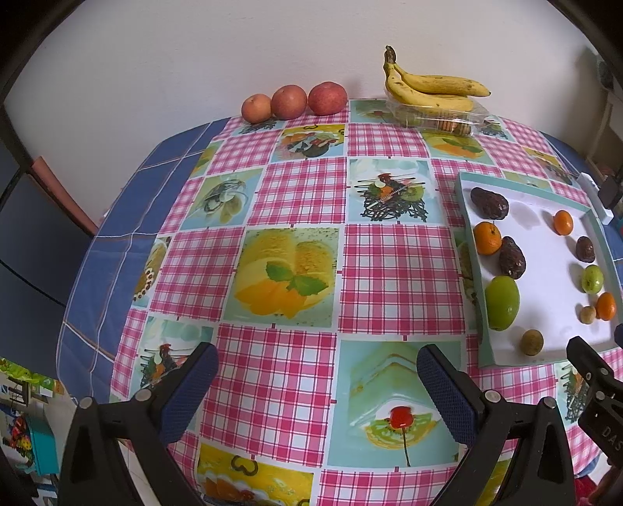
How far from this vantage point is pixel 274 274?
25.0cm

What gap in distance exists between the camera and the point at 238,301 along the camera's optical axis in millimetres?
242

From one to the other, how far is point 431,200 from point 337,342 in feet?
0.67

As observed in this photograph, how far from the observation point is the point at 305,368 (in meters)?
0.20

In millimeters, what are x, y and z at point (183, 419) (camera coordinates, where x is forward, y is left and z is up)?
(66, 49, -54)

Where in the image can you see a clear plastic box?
(444, 117)

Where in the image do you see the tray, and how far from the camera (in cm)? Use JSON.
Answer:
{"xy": [465, 218], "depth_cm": 21.7}

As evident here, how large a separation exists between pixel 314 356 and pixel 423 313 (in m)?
0.11

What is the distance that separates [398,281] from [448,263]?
61 mm

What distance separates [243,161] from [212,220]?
0.13m

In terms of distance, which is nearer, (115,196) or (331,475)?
(331,475)

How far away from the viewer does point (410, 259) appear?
0.23m

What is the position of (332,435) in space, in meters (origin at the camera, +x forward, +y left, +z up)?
(0.164, -0.014, -0.133)

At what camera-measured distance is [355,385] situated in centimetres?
18.4

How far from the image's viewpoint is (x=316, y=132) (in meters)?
0.36

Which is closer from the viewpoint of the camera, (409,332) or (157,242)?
(409,332)

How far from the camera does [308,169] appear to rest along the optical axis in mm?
319

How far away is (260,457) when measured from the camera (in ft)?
0.52

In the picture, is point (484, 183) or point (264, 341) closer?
point (264, 341)
